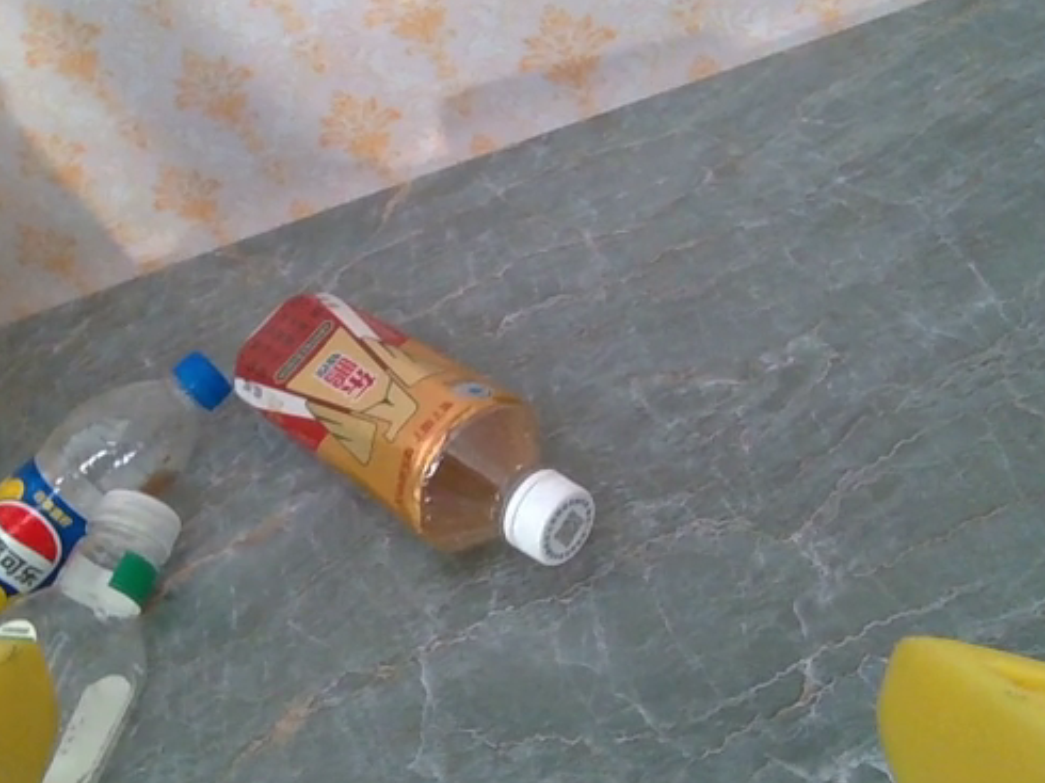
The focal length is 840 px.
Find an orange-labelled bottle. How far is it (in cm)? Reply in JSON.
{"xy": [433, 436], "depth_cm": 30.1}
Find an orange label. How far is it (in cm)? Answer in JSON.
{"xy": [357, 391], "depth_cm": 33.4}
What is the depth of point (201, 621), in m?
0.382
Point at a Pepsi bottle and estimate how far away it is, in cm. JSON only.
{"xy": [129, 436], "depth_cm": 41.2}
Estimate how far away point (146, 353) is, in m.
0.553
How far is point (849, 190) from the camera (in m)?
0.374
